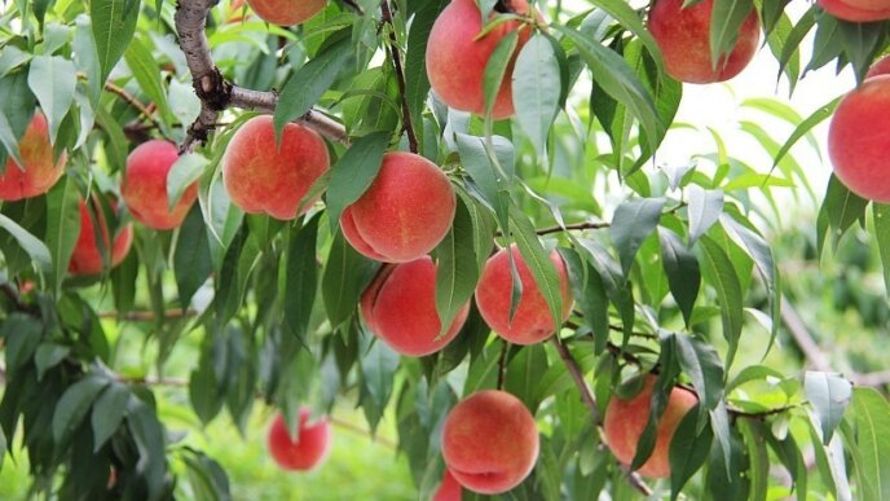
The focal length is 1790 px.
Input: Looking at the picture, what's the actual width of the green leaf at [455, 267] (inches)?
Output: 1.1 inches
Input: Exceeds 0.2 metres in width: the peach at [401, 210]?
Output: No
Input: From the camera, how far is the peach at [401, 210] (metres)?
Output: 1.113 metres
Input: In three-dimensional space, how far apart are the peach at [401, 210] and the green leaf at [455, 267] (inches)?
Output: 3.5 inches
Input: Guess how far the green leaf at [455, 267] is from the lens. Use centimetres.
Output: 118.7 centimetres
